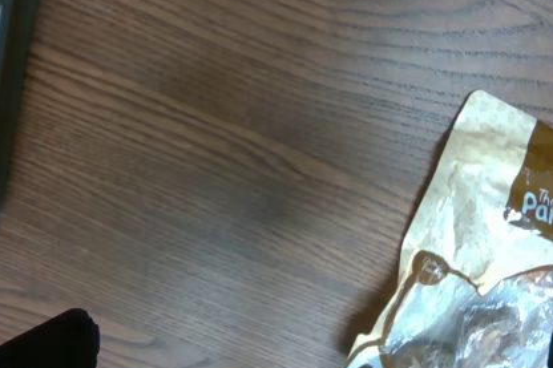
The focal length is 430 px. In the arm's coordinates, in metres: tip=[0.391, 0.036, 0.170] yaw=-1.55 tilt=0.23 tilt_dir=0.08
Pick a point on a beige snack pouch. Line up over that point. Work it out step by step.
Beige snack pouch: at (547, 219)
Where the gripper would land: (320, 174)
Error right in the picture ≈ 0.129 m
Error up in the picture ≈ -0.020 m
Picture right, in the arm's axes = (cos(yaw), sin(yaw)) = (cos(-1.55), sin(-1.55)) = (0.021, -1.000)
Picture up, in the arm's axes = (-sin(yaw), cos(yaw)) = (1.000, 0.021)
Move = error right × picture right + error up × picture up = 0.129 × (0.021, -1.000) + (-0.020) × (1.000, 0.021) = (-0.017, -0.129) m
Target = tip + move = (0.391, 0.036) + (-0.017, -0.129) = (0.374, -0.093) m
Length of the move = √((-0.017)² + (-0.129)²) = 0.130 m
Already lined up (within 0.02 m)? 0.130 ≥ 0.02, so no
